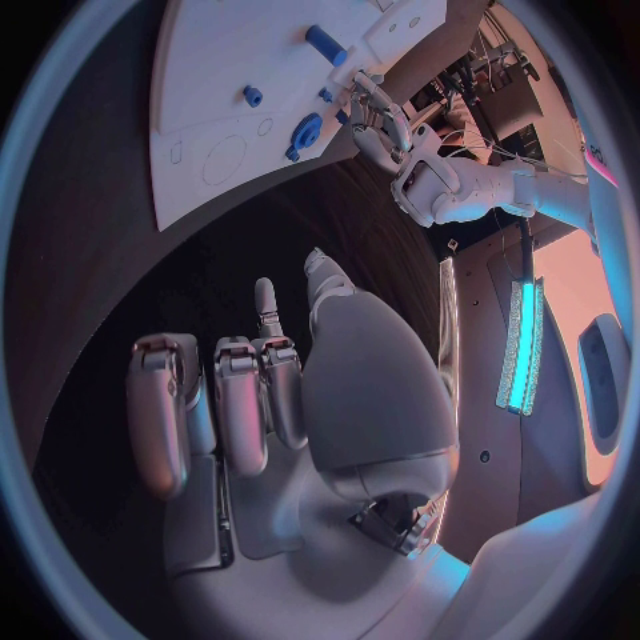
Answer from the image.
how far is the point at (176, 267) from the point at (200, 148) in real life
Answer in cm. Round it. 17 centimeters.
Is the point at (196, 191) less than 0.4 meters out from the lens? Yep.
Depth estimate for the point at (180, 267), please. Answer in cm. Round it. 24 centimeters.
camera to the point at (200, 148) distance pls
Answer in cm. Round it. 13 centimeters.
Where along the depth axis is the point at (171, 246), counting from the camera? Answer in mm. 218 millimeters.
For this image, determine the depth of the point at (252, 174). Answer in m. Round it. 0.24 meters.
